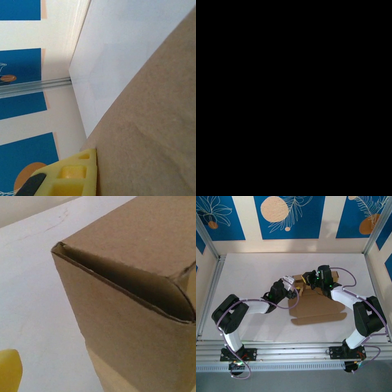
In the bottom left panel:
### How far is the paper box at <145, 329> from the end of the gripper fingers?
Something like 0.035 m.

